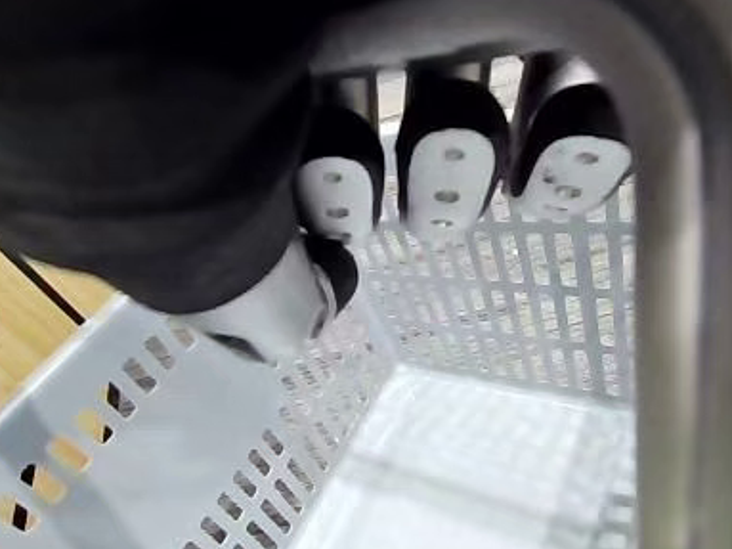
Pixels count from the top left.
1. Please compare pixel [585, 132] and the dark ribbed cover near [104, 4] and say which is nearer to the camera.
dark ribbed cover near [104, 4]
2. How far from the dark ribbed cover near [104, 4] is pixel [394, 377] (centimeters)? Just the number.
37.6
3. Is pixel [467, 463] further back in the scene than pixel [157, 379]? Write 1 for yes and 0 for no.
1
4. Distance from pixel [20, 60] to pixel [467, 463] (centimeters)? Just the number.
34.4
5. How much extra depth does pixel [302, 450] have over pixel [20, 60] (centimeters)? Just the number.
28.8
